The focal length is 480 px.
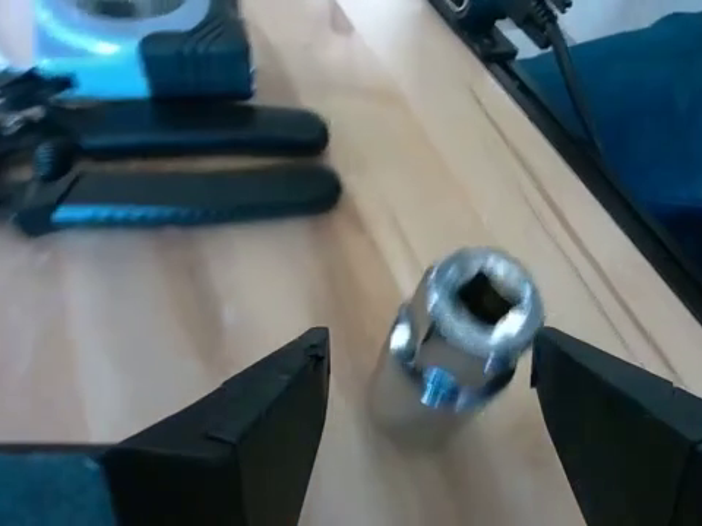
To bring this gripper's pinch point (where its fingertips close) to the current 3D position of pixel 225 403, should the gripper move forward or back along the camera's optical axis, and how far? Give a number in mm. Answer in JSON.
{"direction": "back", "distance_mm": 38}

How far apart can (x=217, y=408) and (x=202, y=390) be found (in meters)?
0.062

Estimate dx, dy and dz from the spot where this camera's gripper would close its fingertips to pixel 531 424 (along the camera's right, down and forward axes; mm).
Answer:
(32, 27, 24)

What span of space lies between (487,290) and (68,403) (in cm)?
10.4

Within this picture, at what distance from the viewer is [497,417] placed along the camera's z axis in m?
0.132

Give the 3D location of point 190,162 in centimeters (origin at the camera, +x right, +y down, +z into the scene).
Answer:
(-5.4, -3.4, 16.9)

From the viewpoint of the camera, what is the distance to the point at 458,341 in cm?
8.4

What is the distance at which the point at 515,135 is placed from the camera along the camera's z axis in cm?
20.8

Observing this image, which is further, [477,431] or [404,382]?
[477,431]

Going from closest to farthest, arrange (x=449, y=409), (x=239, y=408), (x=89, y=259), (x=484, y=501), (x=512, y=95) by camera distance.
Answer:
1. (x=239, y=408)
2. (x=449, y=409)
3. (x=484, y=501)
4. (x=89, y=259)
5. (x=512, y=95)

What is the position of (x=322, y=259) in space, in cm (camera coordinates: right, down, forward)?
(-0.9, -0.1, 15.5)

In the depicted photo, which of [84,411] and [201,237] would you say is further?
[201,237]

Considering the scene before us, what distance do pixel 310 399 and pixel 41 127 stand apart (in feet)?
0.430

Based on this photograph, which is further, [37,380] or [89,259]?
[89,259]

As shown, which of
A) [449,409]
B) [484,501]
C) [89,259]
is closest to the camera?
[449,409]

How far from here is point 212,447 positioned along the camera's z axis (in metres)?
0.058

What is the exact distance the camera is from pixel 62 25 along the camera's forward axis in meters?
0.156

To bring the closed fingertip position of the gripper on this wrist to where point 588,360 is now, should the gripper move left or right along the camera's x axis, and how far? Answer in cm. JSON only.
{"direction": "right", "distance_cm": 2.3}

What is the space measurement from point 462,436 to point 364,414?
2.8 centimetres

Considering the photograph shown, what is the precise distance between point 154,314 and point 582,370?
0.364ft

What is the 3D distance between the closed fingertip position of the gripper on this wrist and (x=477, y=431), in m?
0.037

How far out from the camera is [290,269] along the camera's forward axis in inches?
5.96

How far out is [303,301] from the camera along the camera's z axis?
0.145 metres

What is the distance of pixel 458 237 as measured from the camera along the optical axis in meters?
0.169

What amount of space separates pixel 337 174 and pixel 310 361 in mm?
95

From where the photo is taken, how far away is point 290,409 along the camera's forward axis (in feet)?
0.252

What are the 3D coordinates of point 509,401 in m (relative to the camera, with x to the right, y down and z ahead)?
(0.047, 0.041, 0.135)
